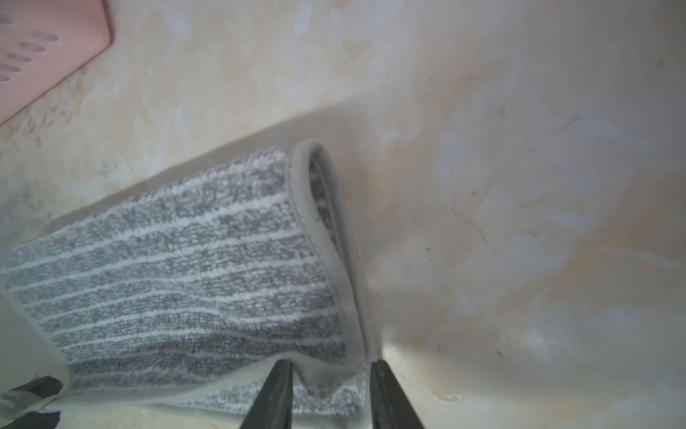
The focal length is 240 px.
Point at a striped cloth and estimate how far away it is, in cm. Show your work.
Location: (179, 286)
Edges: (138, 195), (198, 385)
Span in the image = sqrt((198 - 138)**2 + (385 - 195)**2) = 199 px
Physical span ~ 9.8 cm
Depth = focal length * physical span / span in the image = 240 * 9.8 / 199 = 11.8 cm
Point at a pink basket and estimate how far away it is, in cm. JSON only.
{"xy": [53, 33], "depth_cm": 12.0}
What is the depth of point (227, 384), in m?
0.124
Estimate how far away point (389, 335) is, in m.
0.104
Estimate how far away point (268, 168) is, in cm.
8.5
